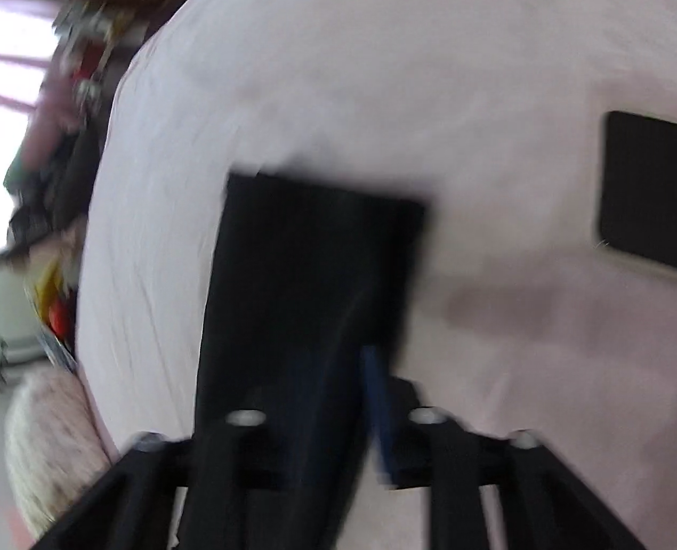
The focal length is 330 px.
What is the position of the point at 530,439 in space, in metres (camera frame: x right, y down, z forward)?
(0.049, 0.042, 0.065)

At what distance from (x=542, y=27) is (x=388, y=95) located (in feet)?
0.456

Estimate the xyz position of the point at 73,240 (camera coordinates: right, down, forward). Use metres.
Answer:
(-1.805, -0.236, 1.693)

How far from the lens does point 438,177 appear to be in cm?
20.7

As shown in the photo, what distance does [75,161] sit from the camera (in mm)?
1085

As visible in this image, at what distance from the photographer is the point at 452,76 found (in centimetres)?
20.2

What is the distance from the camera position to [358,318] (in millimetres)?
214

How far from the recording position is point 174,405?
39.4 centimetres

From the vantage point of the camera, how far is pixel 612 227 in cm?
13.7

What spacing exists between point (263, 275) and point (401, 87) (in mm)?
188

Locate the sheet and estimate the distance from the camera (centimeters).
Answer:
(443, 57), 20.5 centimeters

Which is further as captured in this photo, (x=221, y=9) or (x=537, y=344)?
(x=221, y=9)

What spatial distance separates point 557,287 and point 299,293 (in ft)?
0.576

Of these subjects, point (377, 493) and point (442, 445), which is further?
point (377, 493)

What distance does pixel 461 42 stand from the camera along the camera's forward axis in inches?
7.59

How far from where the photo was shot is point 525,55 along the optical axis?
16.2 cm

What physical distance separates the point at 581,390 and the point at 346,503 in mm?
205
